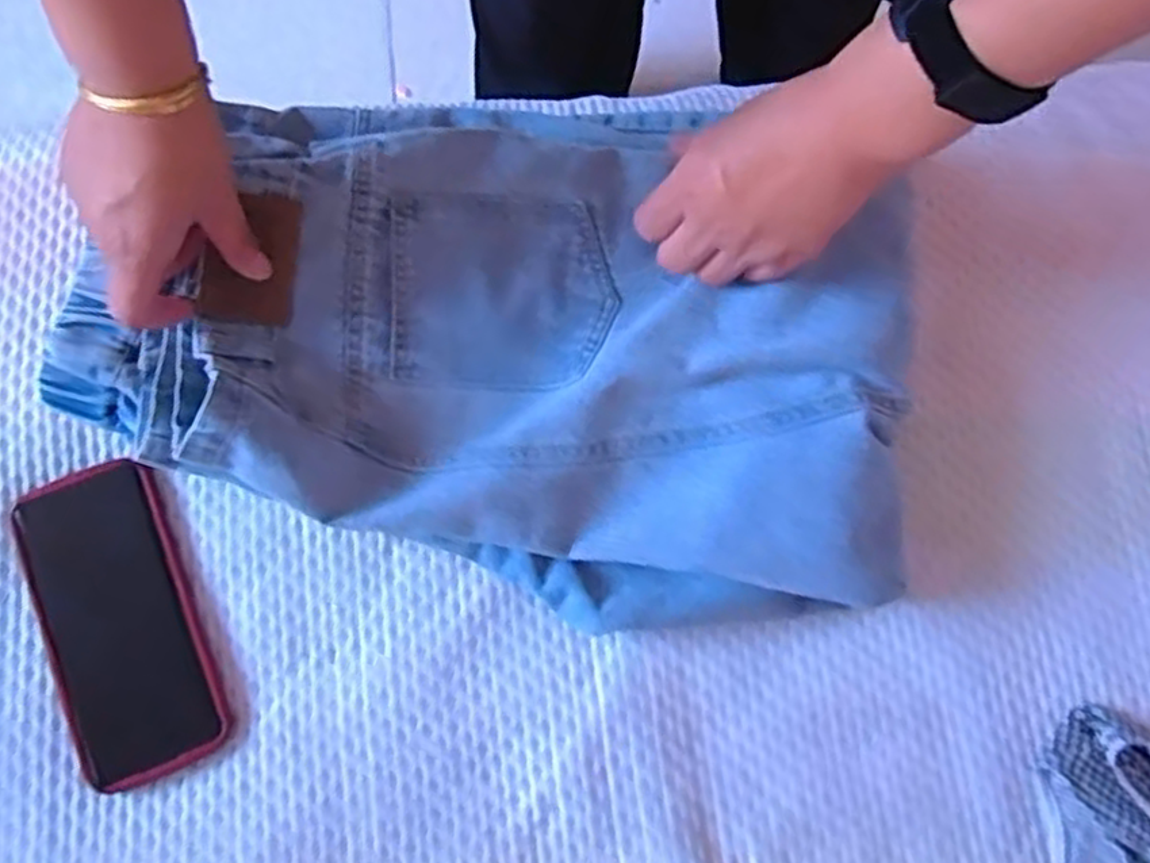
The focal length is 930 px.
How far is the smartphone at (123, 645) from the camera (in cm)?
51.7
